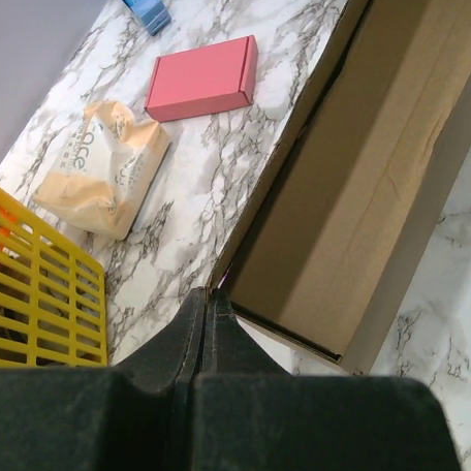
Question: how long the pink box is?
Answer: Around 13.3 centimeters, longest side.

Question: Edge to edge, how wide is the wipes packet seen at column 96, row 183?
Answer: About 10.0 centimeters across.

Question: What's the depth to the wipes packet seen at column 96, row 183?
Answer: Close to 41.2 centimeters.

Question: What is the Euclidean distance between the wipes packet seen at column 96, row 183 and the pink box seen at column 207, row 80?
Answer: Straight line: 17.3 centimeters.

